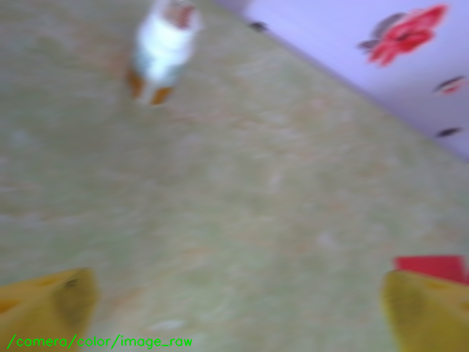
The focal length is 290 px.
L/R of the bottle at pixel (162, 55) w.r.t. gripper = left
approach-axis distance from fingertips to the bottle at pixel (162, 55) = 19.6 cm
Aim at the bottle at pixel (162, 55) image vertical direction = up
